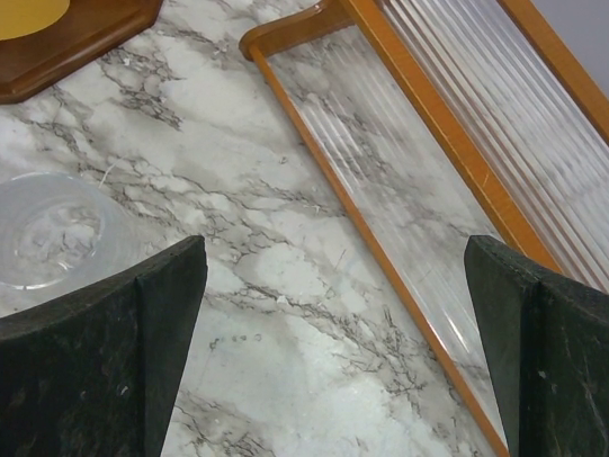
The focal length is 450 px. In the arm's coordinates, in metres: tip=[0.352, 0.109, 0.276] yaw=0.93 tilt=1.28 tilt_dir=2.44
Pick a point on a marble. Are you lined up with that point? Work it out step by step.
Marble: at (311, 361)
Spot straight below the gripper: (282, 321)
Gap right in the image ≈ 0.026 m
Gap up in the image ≈ -0.033 m
Image right, in the arm's axes = (cos(yaw), sin(yaw)) = (cos(0.93), sin(0.93)) = (0.598, 0.802)
Image up, in the arm's axes = (-sin(yaw), cos(yaw)) = (-0.802, 0.598)
Move = gap right * image right + gap up * image up = 0.026 * (0.598, 0.802) + (-0.033) * (-0.802, 0.598) = (0.042, 0.001) m
Goal = tip + move = (0.352, 0.109) + (0.042, 0.001) = (0.394, 0.110) m
Length of the move = sqrt(0.042^2 + 0.001^2) = 0.042 m
Lined up (within 0.02 m)? 0.042 >= 0.02, so no
